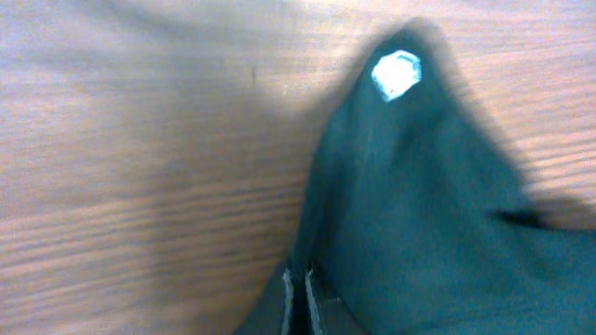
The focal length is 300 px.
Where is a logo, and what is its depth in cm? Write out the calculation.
Location: (396, 72)
Endpoints: (387, 55), (407, 90)
Size in pixels = sqrt((407 - 387)^2 + (90 - 55)^2) = 40 px
Real size: about 2.3 cm
Distance = focal length * real size / size in pixels = 300 * 2.3 / 40 = 17.2 cm
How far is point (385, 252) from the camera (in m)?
0.137
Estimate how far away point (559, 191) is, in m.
0.159
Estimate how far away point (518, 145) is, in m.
0.164
